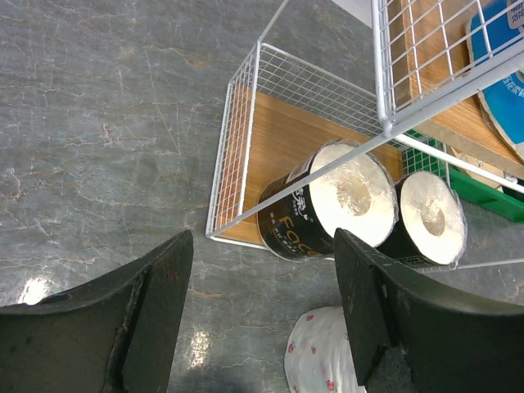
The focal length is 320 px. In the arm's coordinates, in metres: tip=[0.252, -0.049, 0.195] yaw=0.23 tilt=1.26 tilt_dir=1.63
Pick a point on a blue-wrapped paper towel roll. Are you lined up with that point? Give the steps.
Blue-wrapped paper towel roll: at (501, 98)
Spot straight below the gripper: (172, 275)
Error right in the picture ≈ 0.088 m
Error up in the picture ≈ 0.060 m
Picture right, in the arm's axes = (cos(yaw), sin(yaw)) = (cos(0.23), sin(0.23)) = (0.974, 0.228)
Picture up, in the arm's axes = (-sin(yaw), cos(yaw)) = (-0.228, 0.974)
Move = error right × picture right + error up × picture up = 0.088 × (0.974, 0.228) + 0.060 × (-0.228, 0.974) = (0.072, 0.079) m
Goal = tip + move = (0.252, -0.049) + (0.072, 0.079) = (0.324, 0.030) m
Distance to move = √(0.072² + 0.079²) = 0.107 m
Lined up (within 0.02 m)? 0.107 ≥ 0.02, so no
